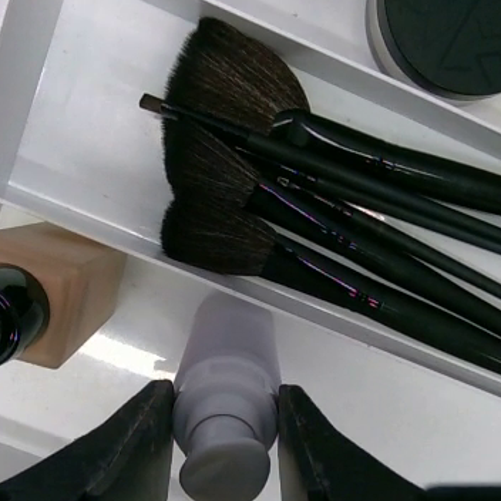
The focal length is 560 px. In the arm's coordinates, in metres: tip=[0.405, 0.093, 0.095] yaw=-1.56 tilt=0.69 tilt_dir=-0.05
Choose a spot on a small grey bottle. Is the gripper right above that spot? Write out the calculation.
Small grey bottle: pixel (225, 340)
Spot straight below the gripper: (227, 395)
Gap right in the picture ≈ 0.000 m
Gap up in the picture ≈ 0.014 m
Picture right, in the arm's axes = (cos(yaw), sin(yaw)) = (cos(-1.56), sin(-1.56)) = (0.011, -1.000)
Picture up, in the arm's axes = (-sin(yaw), cos(yaw)) = (1.000, 0.011)
Move = gap right × picture right + gap up × picture up = 0.000 × (0.011, -1.000) + 0.014 × (1.000, 0.011) = (0.014, 0.000) m
Target = tip + move = (0.405, 0.093) + (0.014, 0.000) = (0.419, 0.093) m
Distance to move = √(0.014² + 0.000²) = 0.014 m
Lined up (within 0.02 m)? 0.014 < 0.02, so yes
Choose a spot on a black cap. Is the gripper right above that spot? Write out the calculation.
Black cap: pixel (26, 312)
Spot straight below the gripper: (227, 395)
Gap right in the picture ≈ -0.049 m
Gap up in the picture ≈ 0.025 m
Picture right, in the arm's axes = (cos(yaw), sin(yaw)) = (cos(-1.56), sin(-1.56)) = (0.011, -1.000)
Picture up, in the arm's axes = (-sin(yaw), cos(yaw)) = (1.000, 0.011)
Move = gap right × picture right + gap up × picture up = -0.049 × (0.011, -1.000) + 0.025 × (1.000, 0.011) = (0.024, 0.049) m
Target = tip + move = (0.405, 0.093) + (0.024, 0.049) = (0.429, 0.142) m
Distance to move = √(0.024² + 0.049²) = 0.055 m
Lined up (within 0.02 m)? 0.055 ≥ 0.02, so no
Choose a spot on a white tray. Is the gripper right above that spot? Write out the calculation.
White tray: pixel (12, 409)
Spot straight below the gripper: (227, 395)
Gap right in the picture ≈ -0.087 m
Gap up in the picture ≈ -0.029 m
Picture right, in the arm's axes = (cos(yaw), sin(yaw)) = (cos(-1.56), sin(-1.56)) = (0.011, -1.000)
Picture up, in the arm's axes = (-sin(yaw), cos(yaw)) = (1.000, 0.011)
Move = gap right × picture right + gap up × picture up = -0.087 × (0.011, -1.000) + (-0.029) × (1.000, 0.011) = (-0.030, 0.087) m
Target = tip + move = (0.405, 0.093) + (-0.030, 0.087) = (0.375, 0.180) m
Distance to move = √((-0.030)² + 0.087²) = 0.092 m
Lined up (within 0.02 m)? 0.092 ≥ 0.02, so no
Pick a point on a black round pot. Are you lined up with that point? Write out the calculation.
Black round pot: pixel (474, 32)
Spot straight below the gripper: (227, 395)
Gap right in the picture ≈ 0.077 m
Gap up in the picture ≈ 0.104 m
Picture right, in the arm's axes = (cos(yaw), sin(yaw)) = (cos(-1.56), sin(-1.56)) = (0.011, -1.000)
Picture up, in the arm's axes = (-sin(yaw), cos(yaw)) = (1.000, 0.011)
Move = gap right × picture right + gap up × picture up = 0.077 × (0.011, -1.000) + 0.104 × (1.000, 0.011) = (0.105, -0.076) m
Target = tip + move = (0.405, 0.093) + (0.105, -0.076) = (0.510, 0.017) m
Distance to move = √(0.105² + (-0.076)²) = 0.130 m
Lined up (within 0.02 m)? 0.130 ≥ 0.02, so no
